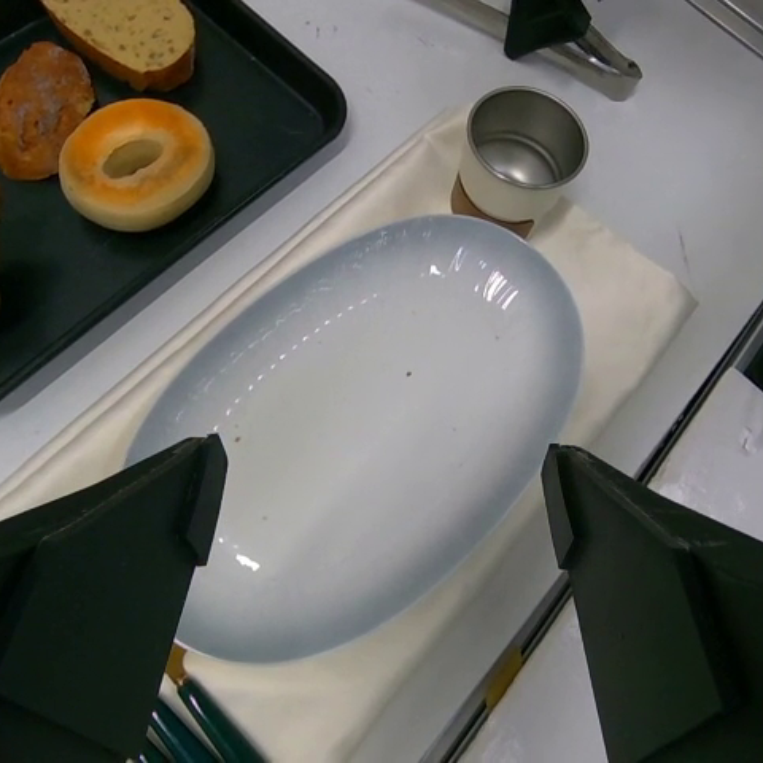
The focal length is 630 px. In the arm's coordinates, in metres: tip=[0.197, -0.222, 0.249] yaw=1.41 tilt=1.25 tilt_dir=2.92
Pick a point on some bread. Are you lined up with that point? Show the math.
Bread: pixel (139, 40)
Where the gripper would land if lowered vertically: (329, 554)
Error right in the picture: about -0.151 m
Error up in the picture: about 0.341 m
Picture right, in the arm's axes = (cos(yaw), sin(yaw)) = (cos(1.41), sin(1.41)) = (0.160, 0.987)
Picture up, in the arm's axes = (-sin(yaw), cos(yaw)) = (-0.987, 0.160)
Move = error right * picture right + error up * picture up = -0.151 * (0.160, 0.987) + 0.341 * (-0.987, 0.160) = (-0.361, -0.094) m
New position = tip + move = (0.197, -0.222) + (-0.361, -0.094) = (-0.164, -0.316) m
Distance to move = sqrt((-0.361)^2 + (-0.094)^2) = 0.373 m
Lined up (within 0.02 m)? 0.373 >= 0.02, so no
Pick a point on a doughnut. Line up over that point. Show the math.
Doughnut: pixel (139, 159)
Where the gripper would land if lowered vertically: (329, 554)
Error right in the picture: about -0.137 m
Error up in the picture: about 0.244 m
Picture right, in the arm's axes = (cos(yaw), sin(yaw)) = (cos(1.41), sin(1.41)) = (0.160, 0.987)
Picture up, in the arm's axes = (-sin(yaw), cos(yaw)) = (-0.987, 0.160)
Move = error right * picture right + error up * picture up = -0.137 * (0.160, 0.987) + 0.244 * (-0.987, 0.160) = (-0.263, -0.096) m
New position = tip + move = (0.197, -0.222) + (-0.263, -0.096) = (-0.066, -0.318) m
Distance to move = sqrt((-0.263)^2 + (-0.096)^2) = 0.280 m
Lined up before moving (within 0.02 m)? 0.280 >= 0.02, so no
